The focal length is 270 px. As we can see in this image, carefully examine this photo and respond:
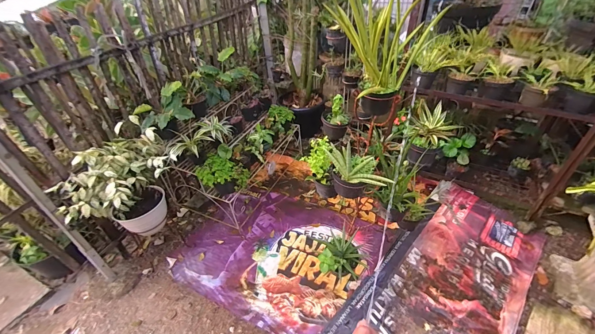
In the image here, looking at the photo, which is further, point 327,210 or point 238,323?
point 327,210

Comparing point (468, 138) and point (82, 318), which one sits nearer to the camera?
point (82, 318)

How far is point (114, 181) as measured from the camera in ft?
4.087

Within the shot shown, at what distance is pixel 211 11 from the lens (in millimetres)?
2048

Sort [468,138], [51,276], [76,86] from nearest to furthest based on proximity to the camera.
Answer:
[76,86] → [51,276] → [468,138]

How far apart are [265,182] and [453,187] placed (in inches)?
61.13

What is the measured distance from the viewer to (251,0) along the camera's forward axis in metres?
2.487

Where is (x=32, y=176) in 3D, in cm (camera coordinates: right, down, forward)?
(-146.5, 5.1, 147.4)

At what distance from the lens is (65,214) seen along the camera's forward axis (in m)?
1.211

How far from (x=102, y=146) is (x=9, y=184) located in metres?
0.561

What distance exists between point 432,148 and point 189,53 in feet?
5.901

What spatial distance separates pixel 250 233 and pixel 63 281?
46.19 inches

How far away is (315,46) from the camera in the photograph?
2.435m

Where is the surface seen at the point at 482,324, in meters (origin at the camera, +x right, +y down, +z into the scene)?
(0.995, 0.848, 1.432)

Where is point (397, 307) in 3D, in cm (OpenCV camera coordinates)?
(57.0, 80.3, 151.7)

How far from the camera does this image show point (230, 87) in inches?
82.52

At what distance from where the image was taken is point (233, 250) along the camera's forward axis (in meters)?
1.864

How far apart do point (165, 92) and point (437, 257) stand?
199.6 centimetres

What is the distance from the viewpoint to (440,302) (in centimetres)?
153.5

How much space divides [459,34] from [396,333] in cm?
190.2

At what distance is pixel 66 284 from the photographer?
5.414 ft

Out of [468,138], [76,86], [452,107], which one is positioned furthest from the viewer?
[452,107]

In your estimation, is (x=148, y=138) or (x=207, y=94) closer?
(x=148, y=138)
